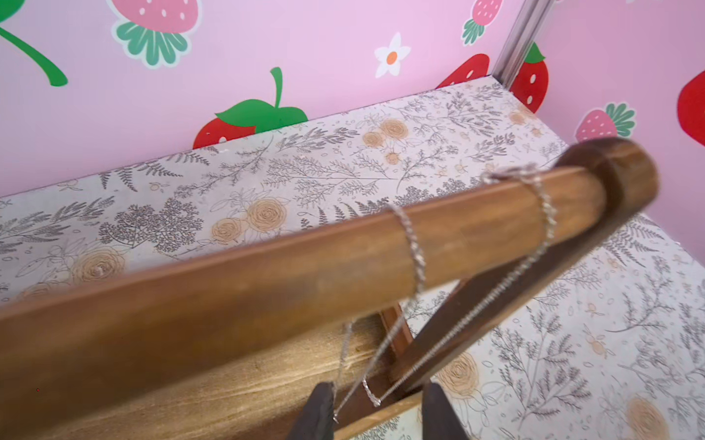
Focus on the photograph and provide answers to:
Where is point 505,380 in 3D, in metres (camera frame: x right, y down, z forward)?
(0.135, 0.131, 0.280)

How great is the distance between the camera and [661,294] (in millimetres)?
343

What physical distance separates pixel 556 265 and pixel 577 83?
548 mm

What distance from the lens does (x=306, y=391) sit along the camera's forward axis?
0.866ft

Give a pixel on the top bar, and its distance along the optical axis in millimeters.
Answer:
(232, 293), 53 millimeters

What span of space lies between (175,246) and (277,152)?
0.471ft

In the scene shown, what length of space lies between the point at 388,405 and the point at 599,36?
1.799 ft

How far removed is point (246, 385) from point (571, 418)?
0.267m

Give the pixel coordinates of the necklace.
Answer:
[409, 234]

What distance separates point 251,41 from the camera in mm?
354

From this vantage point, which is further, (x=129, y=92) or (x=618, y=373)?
(x=129, y=92)

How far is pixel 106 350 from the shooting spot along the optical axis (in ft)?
0.157

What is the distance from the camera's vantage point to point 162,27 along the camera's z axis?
0.309 meters

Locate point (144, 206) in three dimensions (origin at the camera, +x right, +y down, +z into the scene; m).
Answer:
(-0.200, -0.013, 0.345)

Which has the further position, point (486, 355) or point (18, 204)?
point (18, 204)

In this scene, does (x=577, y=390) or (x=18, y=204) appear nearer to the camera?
(x=577, y=390)

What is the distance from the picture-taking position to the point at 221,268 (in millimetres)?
54

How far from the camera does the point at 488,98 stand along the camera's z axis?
20.20 inches

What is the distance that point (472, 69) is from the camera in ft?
1.805
